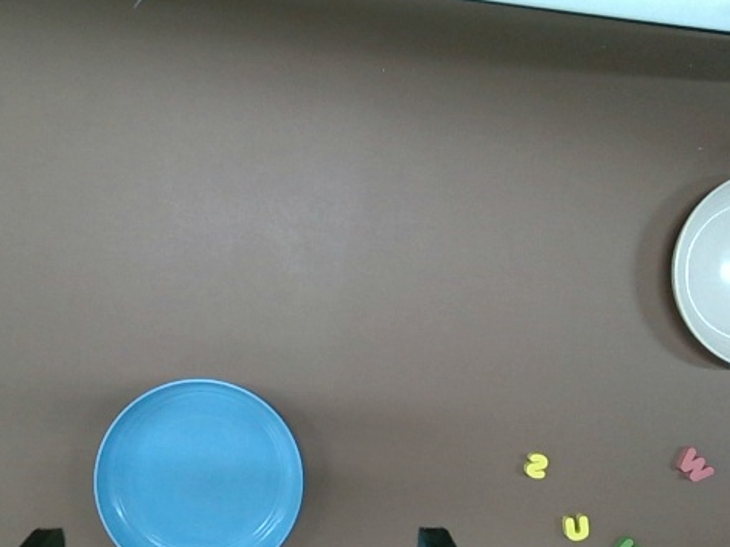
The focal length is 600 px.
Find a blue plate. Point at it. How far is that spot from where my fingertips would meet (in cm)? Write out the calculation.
Where the fingertips would meet: pixel (243, 540), depth ≈ 16.4 cm
Blue plate: pixel (200, 470), depth ≈ 58.5 cm
Ahead = object depth - fingertip depth = 58.5 - 16.4 = 42.1 cm
Right of the fingertips ≈ -6.9 cm
Down from the fingertips ≈ 9.0 cm
Distance = √(ahead² + right² + down²) = √(42.1² + (-6.9)² + 9.0²) = 43.6 cm
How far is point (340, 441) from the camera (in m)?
0.593
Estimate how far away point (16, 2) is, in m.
0.568
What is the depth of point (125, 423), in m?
0.570
